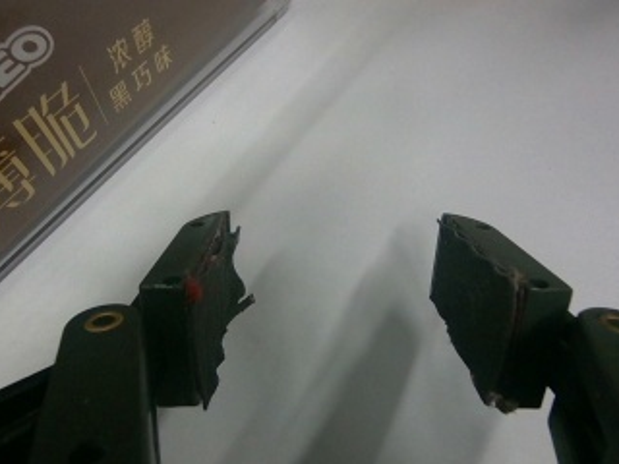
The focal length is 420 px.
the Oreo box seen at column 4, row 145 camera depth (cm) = 9
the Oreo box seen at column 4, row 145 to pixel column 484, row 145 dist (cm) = 14
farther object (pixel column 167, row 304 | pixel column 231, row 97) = pixel column 231, row 97
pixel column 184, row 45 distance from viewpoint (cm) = 13
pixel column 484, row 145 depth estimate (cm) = 15
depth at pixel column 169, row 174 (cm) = 13
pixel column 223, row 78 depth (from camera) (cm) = 15
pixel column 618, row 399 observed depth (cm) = 5
